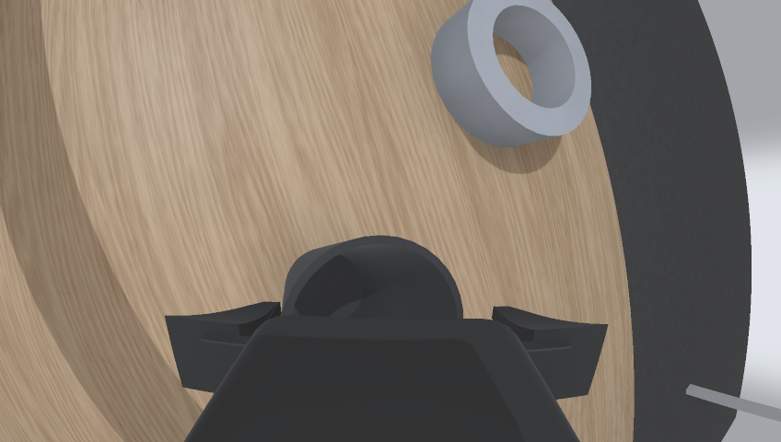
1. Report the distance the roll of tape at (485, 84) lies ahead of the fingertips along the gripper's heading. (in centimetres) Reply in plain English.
7.2 centimeters or so.
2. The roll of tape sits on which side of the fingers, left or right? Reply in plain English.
That's right.
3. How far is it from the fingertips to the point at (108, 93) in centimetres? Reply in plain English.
The point at (108, 93) is 20.2 centimeters away.
